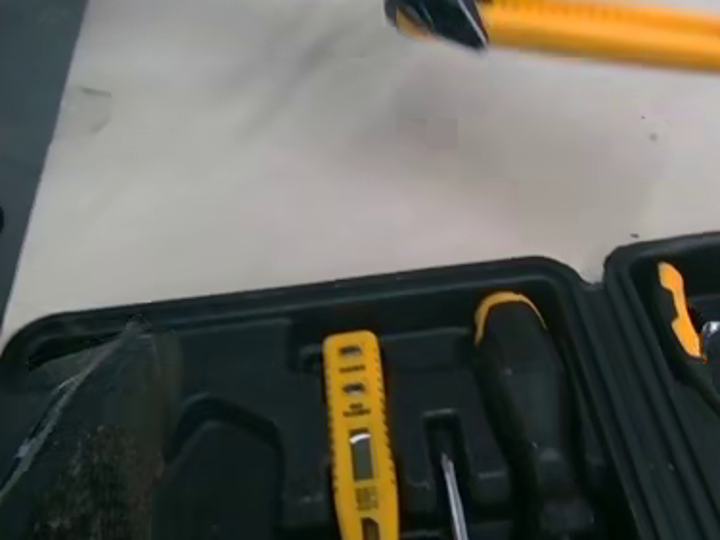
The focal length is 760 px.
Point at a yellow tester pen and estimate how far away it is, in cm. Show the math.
Pixel: (364, 472)
Opposite edges: (341, 534), (398, 528)
Apparent span = √((398 - 341)² + (534 - 528)²) = 57 px
True span ≈ 1.5 cm
Depth = focal length × true span / apparent span = 760 × 1.5 / 57 = 20.0 cm
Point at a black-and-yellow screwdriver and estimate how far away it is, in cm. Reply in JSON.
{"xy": [521, 372], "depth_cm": 22.5}
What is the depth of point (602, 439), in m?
0.213
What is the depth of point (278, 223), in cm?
30.5
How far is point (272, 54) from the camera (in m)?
0.387
